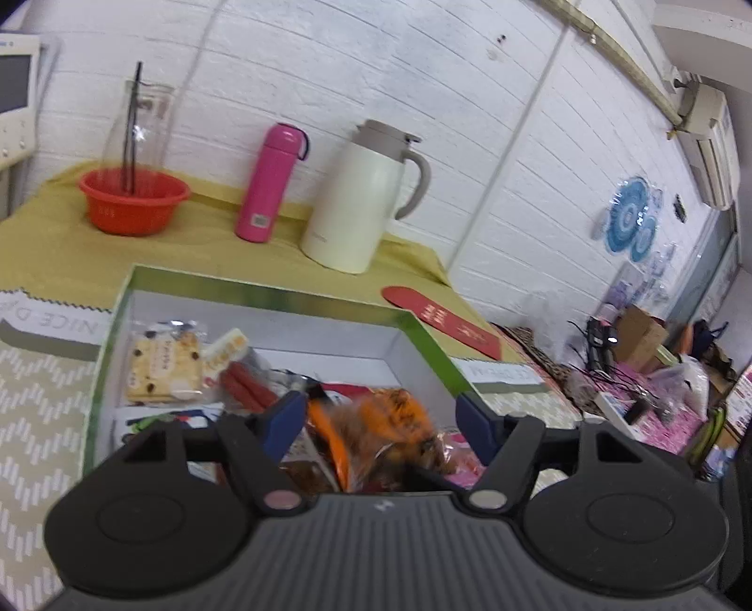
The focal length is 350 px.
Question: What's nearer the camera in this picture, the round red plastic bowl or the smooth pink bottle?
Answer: The round red plastic bowl.

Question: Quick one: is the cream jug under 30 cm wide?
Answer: Yep.

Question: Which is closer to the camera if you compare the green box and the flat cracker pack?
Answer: The flat cracker pack.

